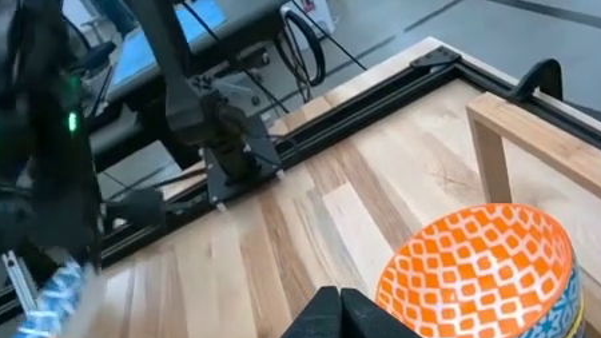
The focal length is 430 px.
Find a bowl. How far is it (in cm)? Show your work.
Location: (452, 285)
Edge pixels: (418, 233), (568, 329)
Size in pixels = √((568 - 418)² + (329 - 233)²) = 178 px
Real size ≈ 11.5 cm
Distance = focal length · real size / size in pixels = 430 · 11.5 / 178 = 27.8 cm
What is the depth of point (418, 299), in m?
0.29
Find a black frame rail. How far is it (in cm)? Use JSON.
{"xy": [441, 67], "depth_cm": 67.0}
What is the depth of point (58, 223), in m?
0.41
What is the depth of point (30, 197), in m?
0.42
